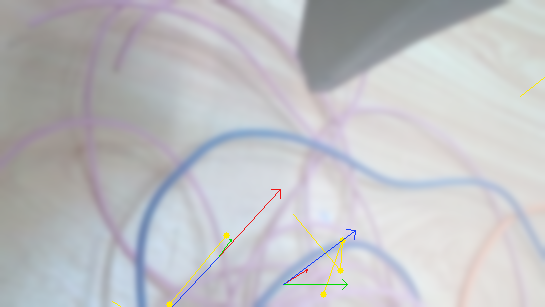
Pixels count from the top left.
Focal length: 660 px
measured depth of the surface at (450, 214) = 0.214 meters
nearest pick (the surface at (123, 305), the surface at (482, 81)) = The surface at (123, 305)
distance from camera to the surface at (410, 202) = 0.206 meters
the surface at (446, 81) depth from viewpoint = 0.231 meters
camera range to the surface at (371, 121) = 0.207 meters
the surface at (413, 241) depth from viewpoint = 0.202 meters
